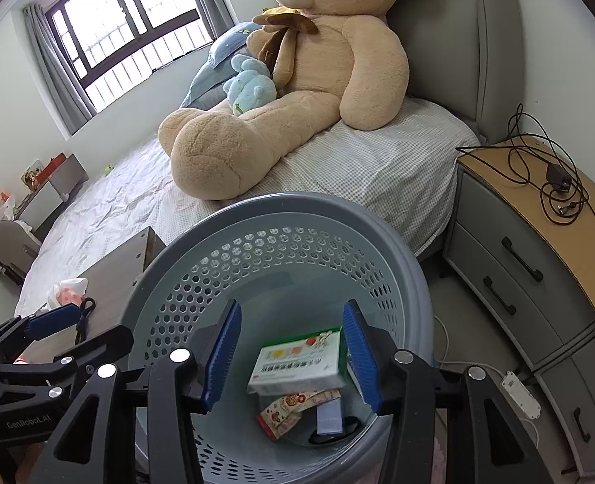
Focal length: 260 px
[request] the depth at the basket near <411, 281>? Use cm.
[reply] 14 cm
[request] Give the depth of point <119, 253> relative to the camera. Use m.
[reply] 0.33 m
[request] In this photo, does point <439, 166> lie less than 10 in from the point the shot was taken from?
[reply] no
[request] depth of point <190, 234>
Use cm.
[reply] 25 cm
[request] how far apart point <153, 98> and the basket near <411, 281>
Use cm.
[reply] 185 cm
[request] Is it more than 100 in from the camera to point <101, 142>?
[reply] no
